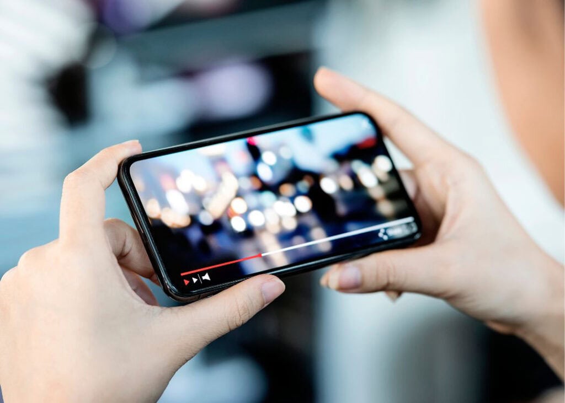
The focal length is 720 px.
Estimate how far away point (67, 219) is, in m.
0.328
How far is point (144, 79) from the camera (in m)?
0.467
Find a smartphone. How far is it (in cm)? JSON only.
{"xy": [267, 203], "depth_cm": 38.1}
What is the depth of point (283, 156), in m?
0.391
